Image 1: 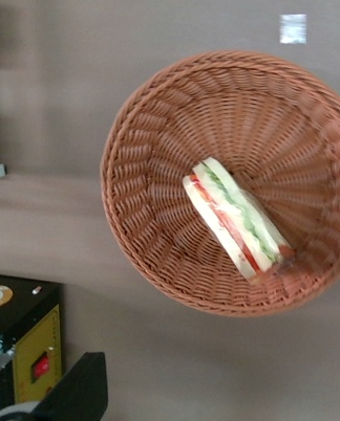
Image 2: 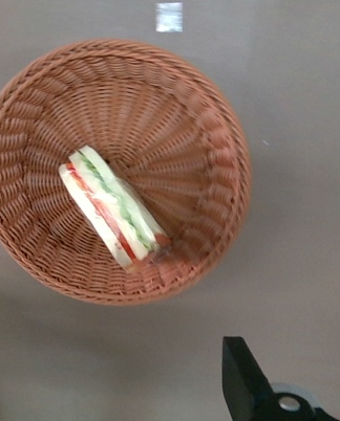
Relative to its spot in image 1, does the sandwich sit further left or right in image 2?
left
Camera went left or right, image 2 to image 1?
left
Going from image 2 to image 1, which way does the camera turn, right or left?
left
